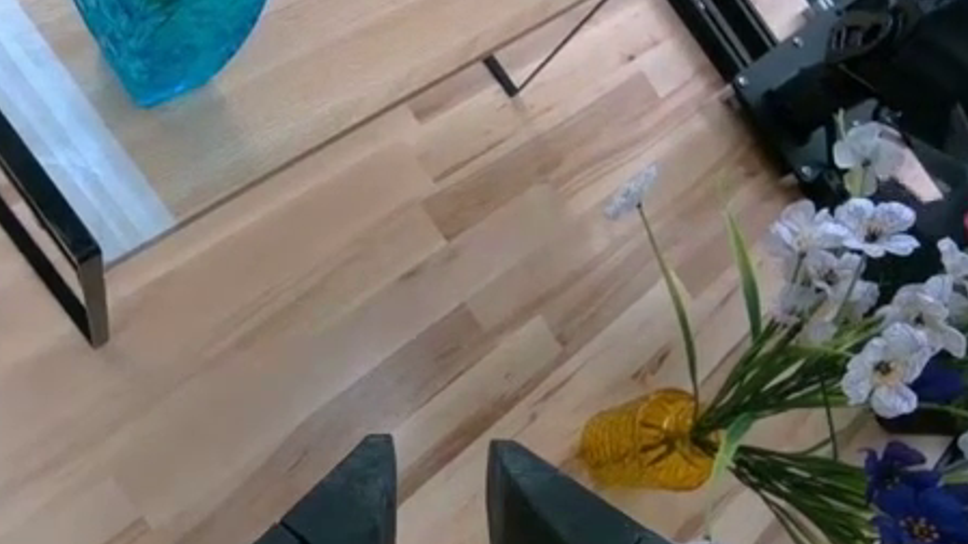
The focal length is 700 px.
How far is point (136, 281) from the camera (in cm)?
46.3
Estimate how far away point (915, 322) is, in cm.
30.8
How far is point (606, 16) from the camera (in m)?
0.658
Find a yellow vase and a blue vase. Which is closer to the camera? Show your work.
Yellow vase: at (637, 452), depth ≈ 50.2 cm
Blue vase: at (169, 9), depth ≈ 27.6 cm
Depths: 27.6 < 50.2
Answer: blue vase
